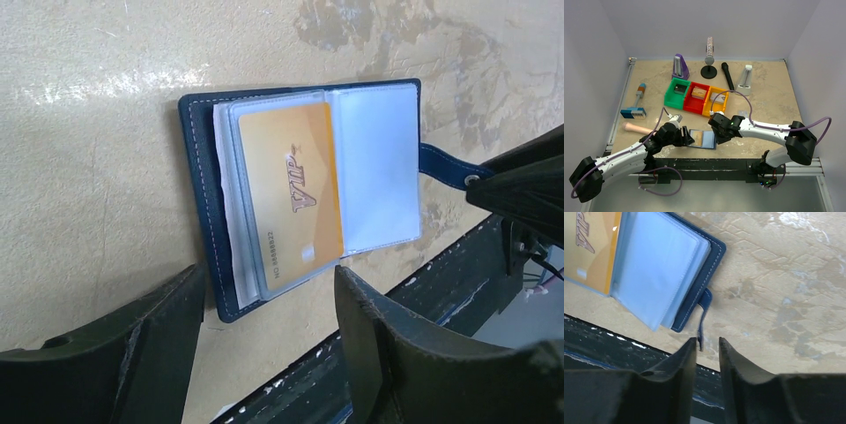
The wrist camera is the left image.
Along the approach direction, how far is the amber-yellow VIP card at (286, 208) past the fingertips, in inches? 1.4 in
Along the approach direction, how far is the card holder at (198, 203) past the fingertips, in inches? 0.8 in
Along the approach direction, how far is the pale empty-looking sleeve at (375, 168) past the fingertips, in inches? 2.9 in
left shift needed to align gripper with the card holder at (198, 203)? Yes
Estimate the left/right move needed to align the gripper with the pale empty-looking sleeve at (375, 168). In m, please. 0.060 m right
